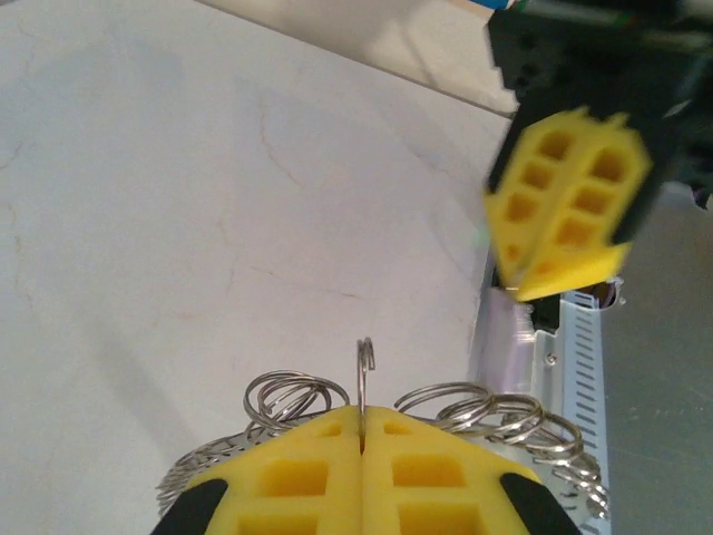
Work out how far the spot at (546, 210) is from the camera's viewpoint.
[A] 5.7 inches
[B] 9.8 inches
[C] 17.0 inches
[A]

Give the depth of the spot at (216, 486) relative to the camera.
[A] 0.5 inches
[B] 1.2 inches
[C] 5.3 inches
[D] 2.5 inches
[D]

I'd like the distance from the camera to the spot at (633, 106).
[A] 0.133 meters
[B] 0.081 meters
[A]

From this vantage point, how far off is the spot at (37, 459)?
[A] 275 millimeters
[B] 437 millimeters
[A]

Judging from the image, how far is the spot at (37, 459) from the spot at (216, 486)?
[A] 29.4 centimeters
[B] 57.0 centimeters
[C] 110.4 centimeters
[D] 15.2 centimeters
[A]

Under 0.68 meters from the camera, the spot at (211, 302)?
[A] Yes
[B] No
[A]

